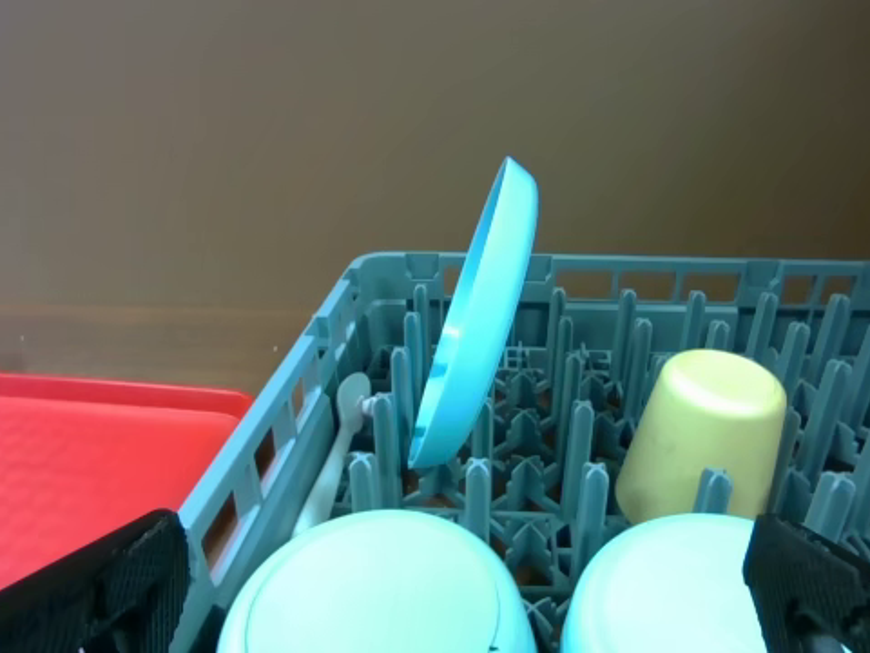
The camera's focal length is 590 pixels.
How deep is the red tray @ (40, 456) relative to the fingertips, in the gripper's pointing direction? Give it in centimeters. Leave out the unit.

25.9

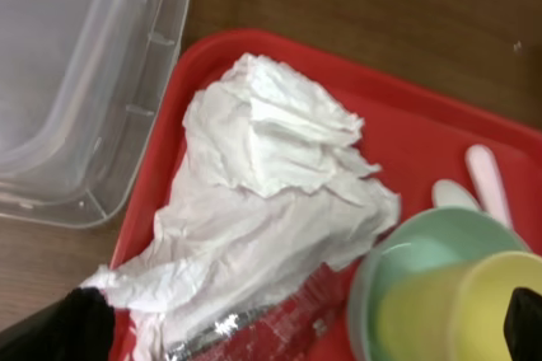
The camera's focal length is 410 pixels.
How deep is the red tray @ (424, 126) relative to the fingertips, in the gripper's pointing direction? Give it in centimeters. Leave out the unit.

20.6

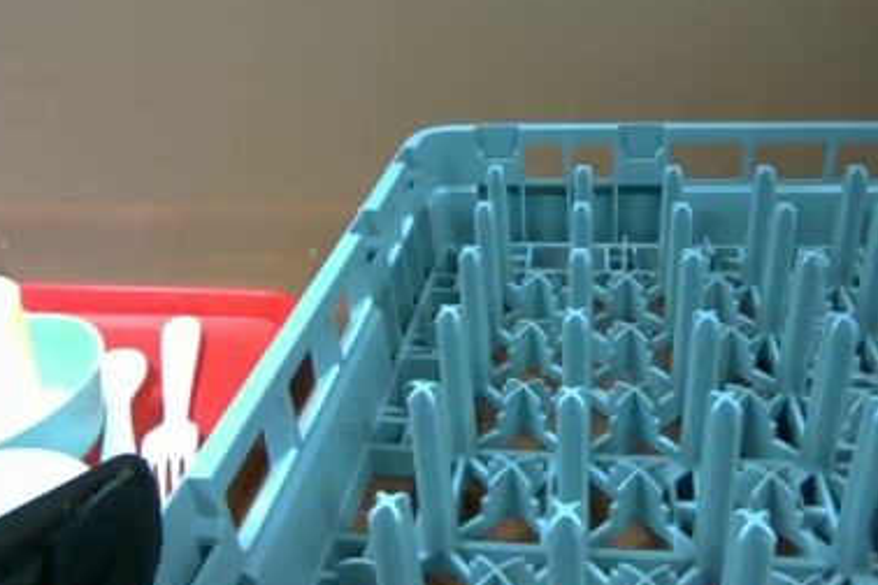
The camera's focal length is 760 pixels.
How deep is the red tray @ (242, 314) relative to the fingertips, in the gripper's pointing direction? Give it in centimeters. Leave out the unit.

34.0

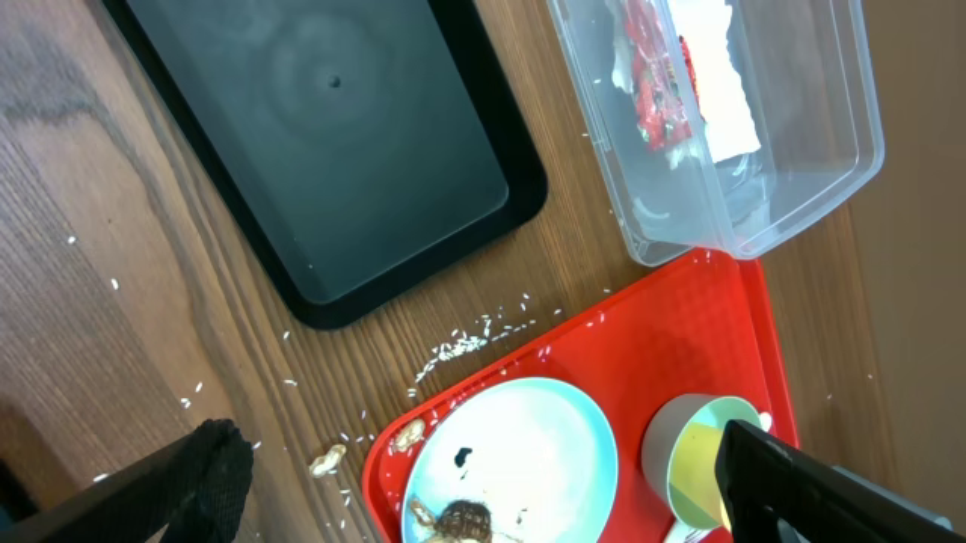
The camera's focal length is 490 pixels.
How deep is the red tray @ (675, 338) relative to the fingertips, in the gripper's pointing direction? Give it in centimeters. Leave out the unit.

30.7

